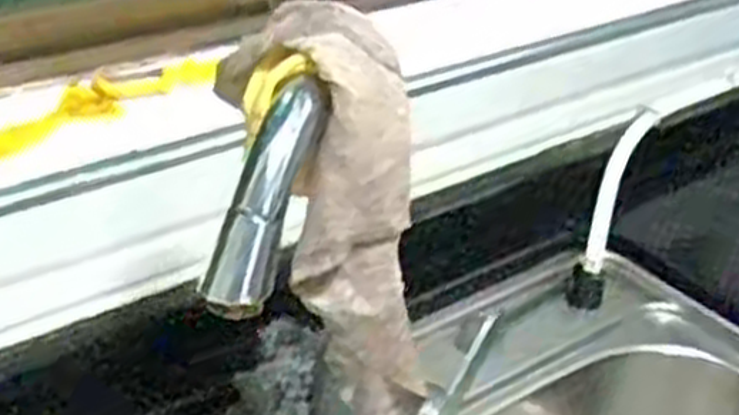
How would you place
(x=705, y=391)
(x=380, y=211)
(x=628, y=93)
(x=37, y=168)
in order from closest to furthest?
(x=380, y=211), (x=37, y=168), (x=705, y=391), (x=628, y=93)

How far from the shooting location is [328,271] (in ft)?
1.74

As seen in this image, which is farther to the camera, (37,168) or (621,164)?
(621,164)

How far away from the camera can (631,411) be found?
0.92 m

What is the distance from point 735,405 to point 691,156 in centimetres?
27.1

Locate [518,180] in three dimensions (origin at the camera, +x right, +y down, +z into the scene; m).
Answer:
(0.124, -0.023, 0.944)

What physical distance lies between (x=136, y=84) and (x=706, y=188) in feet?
1.90

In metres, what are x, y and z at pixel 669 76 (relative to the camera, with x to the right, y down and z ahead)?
(0.272, -0.119, 1.022)

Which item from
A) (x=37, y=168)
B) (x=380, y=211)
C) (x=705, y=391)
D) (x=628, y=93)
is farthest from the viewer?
(x=628, y=93)

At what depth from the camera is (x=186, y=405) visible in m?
0.74

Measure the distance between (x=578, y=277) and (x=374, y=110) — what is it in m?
0.45

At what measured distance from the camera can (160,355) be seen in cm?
73.8

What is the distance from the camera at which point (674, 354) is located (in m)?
0.88

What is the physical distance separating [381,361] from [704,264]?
2.227 feet

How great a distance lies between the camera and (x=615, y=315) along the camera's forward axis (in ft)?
2.97

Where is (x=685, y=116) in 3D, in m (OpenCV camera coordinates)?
(0.292, -0.084, 1.044)

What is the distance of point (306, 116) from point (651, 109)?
59.2 centimetres

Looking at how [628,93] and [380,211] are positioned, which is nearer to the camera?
[380,211]

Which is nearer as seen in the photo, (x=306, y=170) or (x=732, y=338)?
(x=306, y=170)

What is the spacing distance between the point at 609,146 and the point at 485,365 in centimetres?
25.7

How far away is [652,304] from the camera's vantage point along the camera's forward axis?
914 millimetres

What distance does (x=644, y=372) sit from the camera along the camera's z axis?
0.90m

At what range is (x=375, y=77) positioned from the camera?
50.9cm
